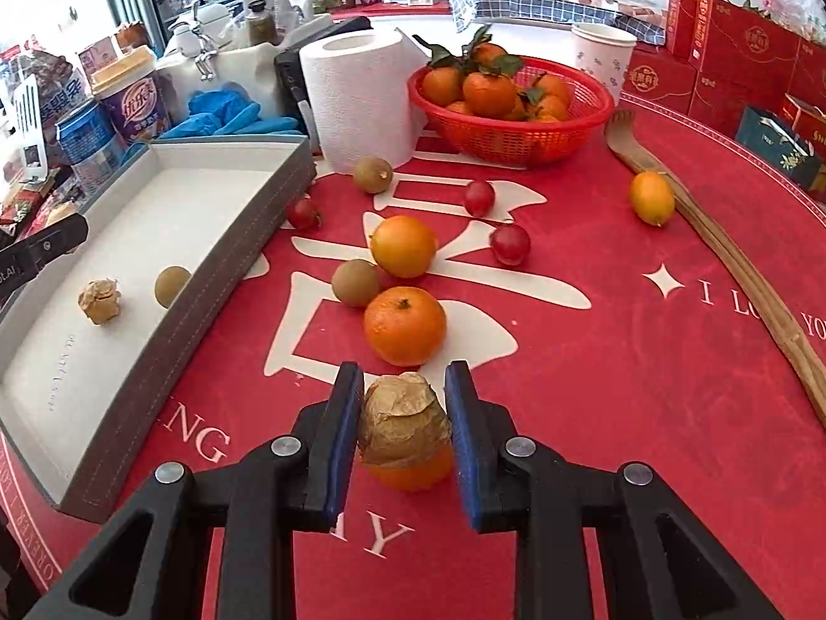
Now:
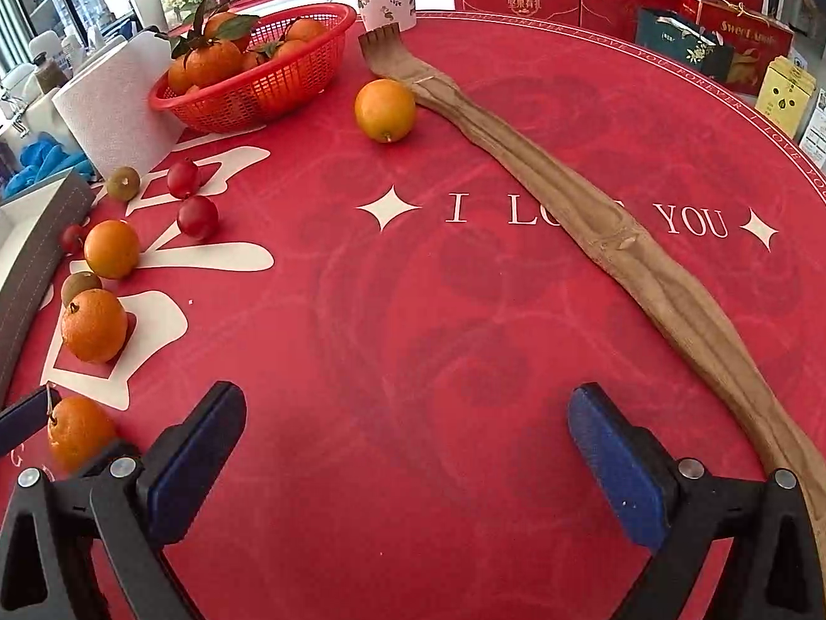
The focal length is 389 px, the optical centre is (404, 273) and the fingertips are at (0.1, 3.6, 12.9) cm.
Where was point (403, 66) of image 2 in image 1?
[637, 152]
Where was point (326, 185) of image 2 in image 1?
[610, 247]
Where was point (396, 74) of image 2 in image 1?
[636, 160]
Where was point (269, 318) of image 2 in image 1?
[601, 353]
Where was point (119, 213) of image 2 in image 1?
[360, 203]
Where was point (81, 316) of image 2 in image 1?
[419, 315]
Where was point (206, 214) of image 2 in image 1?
[522, 243]
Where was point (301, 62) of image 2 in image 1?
[586, 129]
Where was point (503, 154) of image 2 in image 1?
[727, 257]
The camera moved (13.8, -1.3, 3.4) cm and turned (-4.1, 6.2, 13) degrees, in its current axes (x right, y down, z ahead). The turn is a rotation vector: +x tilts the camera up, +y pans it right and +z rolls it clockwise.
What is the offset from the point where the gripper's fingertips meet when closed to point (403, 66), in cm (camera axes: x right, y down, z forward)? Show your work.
In image 1: (637, 152)
Lens distortion: too large to triangulate
Depth by eye ≈ 25.1 cm
Right of the camera ≈ -0.1 cm
Down from the camera ≈ -14.8 cm
From the fingertips = (right, down, depth) − fingertips = (-0.1, -14.8, 25.1) − (0.1, 3.6, 12.9) = (-0.2, -18.4, 12.2) cm
Is that point where the fingertips would close? no
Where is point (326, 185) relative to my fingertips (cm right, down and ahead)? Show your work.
In image 1: (610, 247)
Lens distortion: too large to triangulate
Depth by eye ≈ 19.4 cm
Right of the camera ≈ -4.0 cm
Down from the camera ≈ -4.5 cm
From the fingertips = (right, down, depth) − fingertips = (-4.0, -4.5, 19.4) − (0.1, 3.6, 12.9) = (-4.1, -8.1, 6.5) cm
Is that point where the fingertips would close? no
